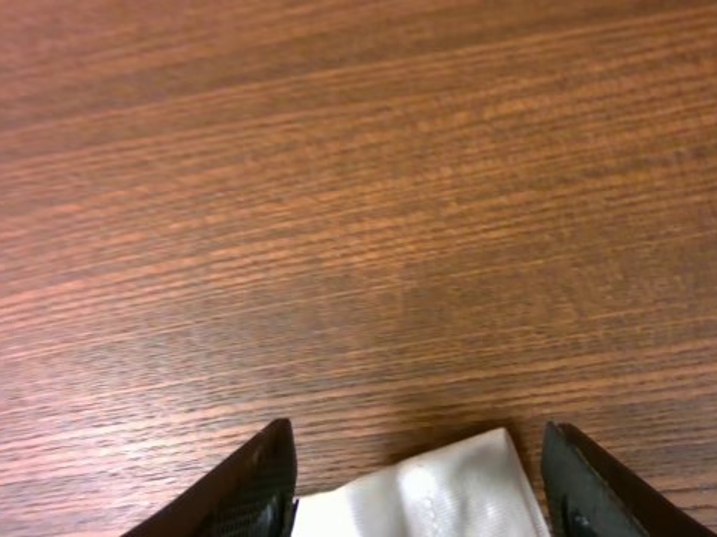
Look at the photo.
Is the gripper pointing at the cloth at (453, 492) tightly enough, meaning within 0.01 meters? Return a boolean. False
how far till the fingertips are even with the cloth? Roughly 0.007 meters
